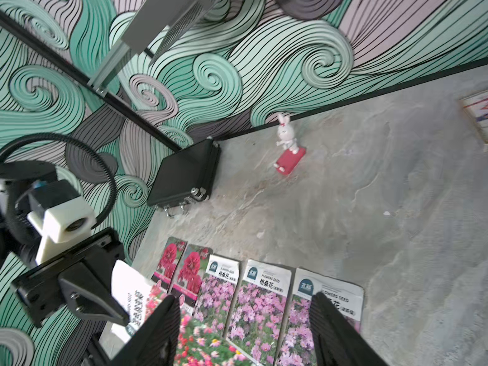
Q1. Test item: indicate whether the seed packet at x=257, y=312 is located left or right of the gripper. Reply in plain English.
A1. Compared with the jaws, the seed packet at x=257, y=312 is off to the right.

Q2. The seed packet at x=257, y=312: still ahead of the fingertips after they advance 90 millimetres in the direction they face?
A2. Yes.

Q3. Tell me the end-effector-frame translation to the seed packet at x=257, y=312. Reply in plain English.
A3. The hand-frame displacement from the fingertips to the seed packet at x=257, y=312 is 33 millimetres to the right, 291 millimetres down and 193 millimetres forward.

